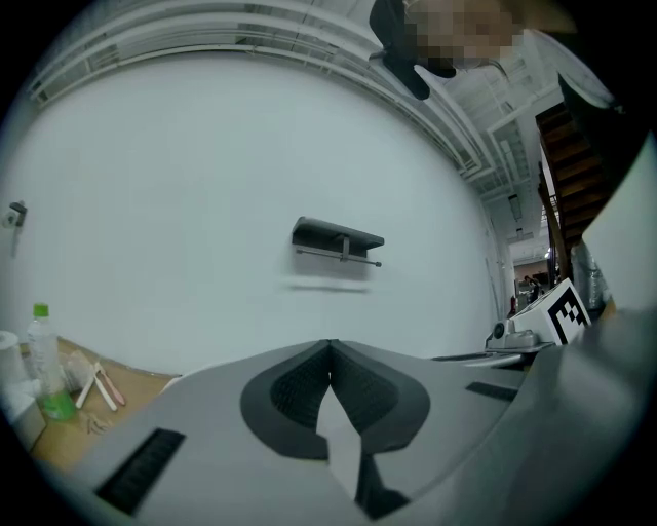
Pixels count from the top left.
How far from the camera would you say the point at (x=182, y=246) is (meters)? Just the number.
0.324
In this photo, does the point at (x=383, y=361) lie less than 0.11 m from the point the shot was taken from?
Yep
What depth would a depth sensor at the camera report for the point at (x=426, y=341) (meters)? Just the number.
0.630
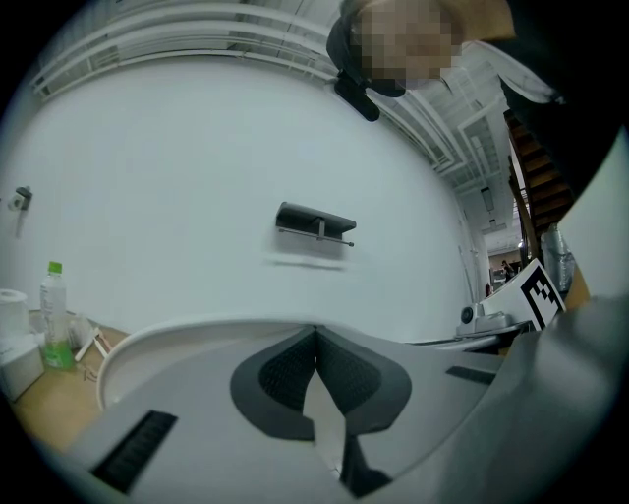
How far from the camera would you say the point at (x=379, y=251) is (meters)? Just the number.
0.695
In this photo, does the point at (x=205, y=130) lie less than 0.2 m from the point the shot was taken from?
Nope
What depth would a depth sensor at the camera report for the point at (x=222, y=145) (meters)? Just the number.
0.470
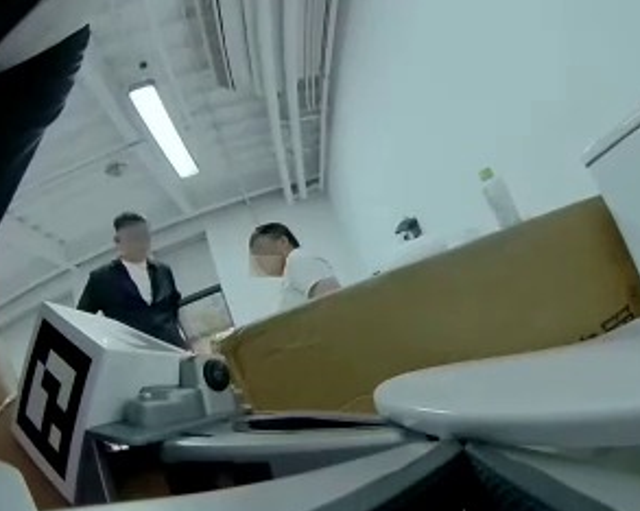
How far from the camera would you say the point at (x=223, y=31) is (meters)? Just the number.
2.046
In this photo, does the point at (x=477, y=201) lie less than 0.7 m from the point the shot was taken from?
Nope
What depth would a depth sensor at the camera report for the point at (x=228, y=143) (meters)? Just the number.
3.496
